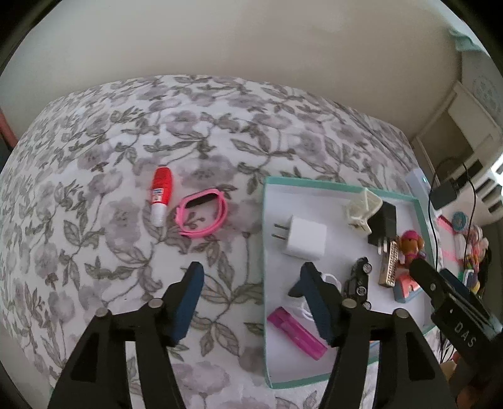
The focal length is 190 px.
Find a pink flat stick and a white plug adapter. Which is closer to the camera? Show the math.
Pink flat stick: pixel (297, 333), depth ≈ 16.8 cm
White plug adapter: pixel (303, 237), depth ≈ 19.4 cm
Comparison: 16.8 < 19.4
Closer: pink flat stick
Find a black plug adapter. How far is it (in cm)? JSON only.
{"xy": [383, 227], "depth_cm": 20.4}
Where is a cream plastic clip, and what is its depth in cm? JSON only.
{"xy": [362, 206], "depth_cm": 20.3}
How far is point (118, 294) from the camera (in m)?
0.167
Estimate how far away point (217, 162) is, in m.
0.252
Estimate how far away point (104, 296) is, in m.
0.163
